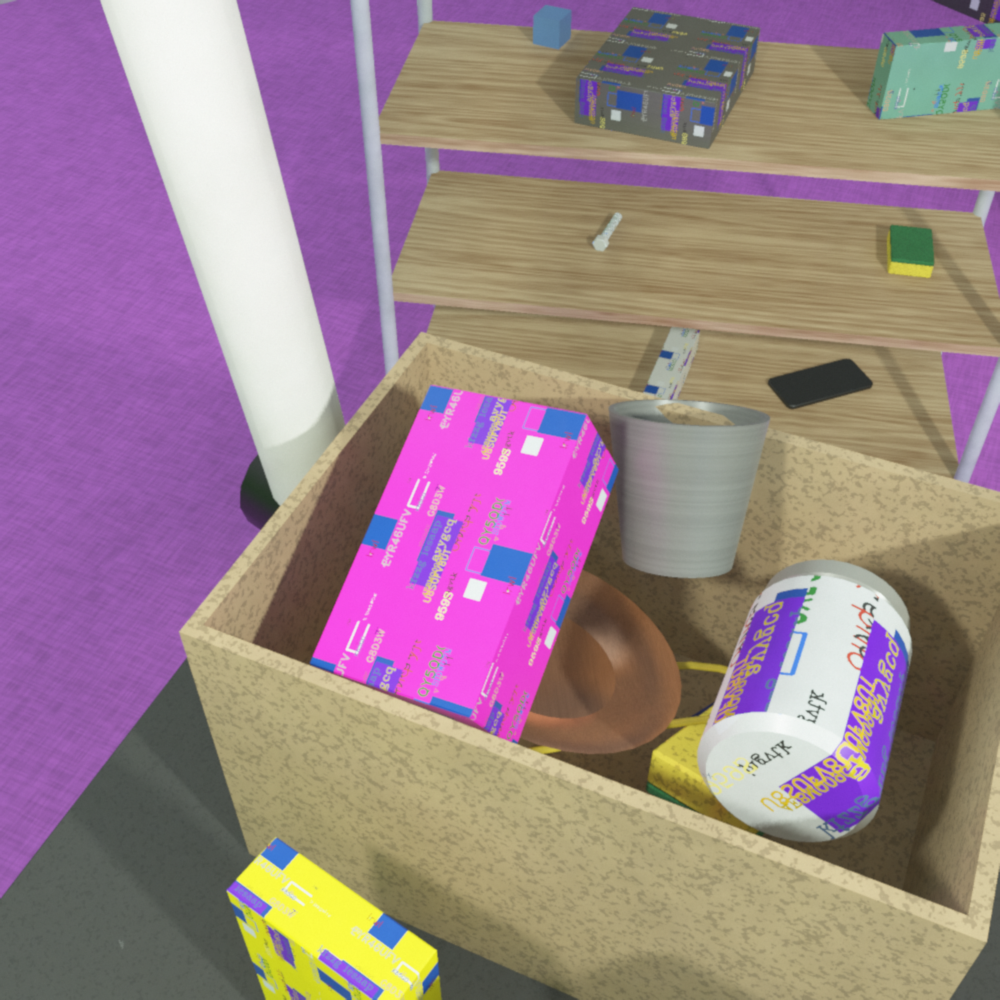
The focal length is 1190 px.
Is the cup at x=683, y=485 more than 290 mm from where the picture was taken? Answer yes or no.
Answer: Yes
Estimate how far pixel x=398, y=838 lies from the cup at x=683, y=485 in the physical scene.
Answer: 240 mm
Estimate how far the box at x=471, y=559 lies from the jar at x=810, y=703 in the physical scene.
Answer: 172 mm
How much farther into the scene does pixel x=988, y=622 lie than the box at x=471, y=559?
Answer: 123 mm
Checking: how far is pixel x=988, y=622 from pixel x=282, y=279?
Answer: 448 mm
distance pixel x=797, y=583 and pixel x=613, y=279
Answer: 1028 mm
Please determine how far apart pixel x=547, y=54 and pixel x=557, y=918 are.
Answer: 1235 mm
